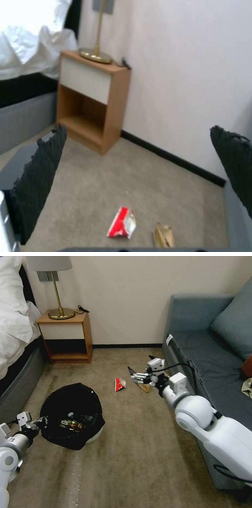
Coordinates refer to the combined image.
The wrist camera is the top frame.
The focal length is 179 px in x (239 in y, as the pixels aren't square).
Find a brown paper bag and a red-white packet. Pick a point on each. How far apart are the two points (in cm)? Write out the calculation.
Brown paper bag: pixel (163, 234), depth ≈ 77.3 cm
Red-white packet: pixel (121, 222), depth ≈ 81.1 cm
Difference across the image ≈ 18.6 cm
Depth difference = 81.1 − 77.3 = 3.8 cm
Straight-line distance = √(difference across the image² + depth difference²) = √(18.6² + 3.8²) = 19.0 cm
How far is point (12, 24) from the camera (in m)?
0.832
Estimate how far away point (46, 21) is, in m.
1.110
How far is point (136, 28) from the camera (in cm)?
127.6
